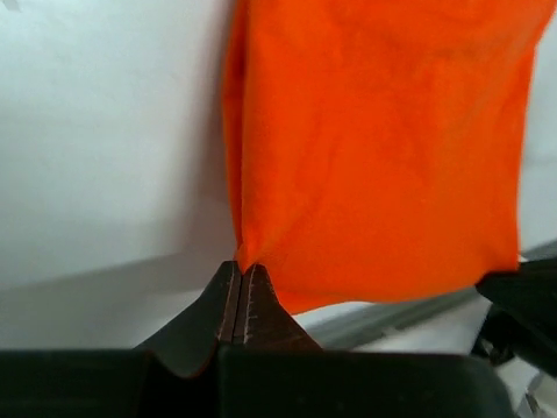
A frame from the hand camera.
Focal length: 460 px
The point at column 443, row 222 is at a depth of 25cm.
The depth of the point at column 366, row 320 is 30cm.
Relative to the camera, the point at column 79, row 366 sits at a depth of 3cm.
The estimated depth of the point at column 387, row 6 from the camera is 18cm.
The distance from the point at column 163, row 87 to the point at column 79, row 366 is 12cm.
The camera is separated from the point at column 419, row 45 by 20cm.
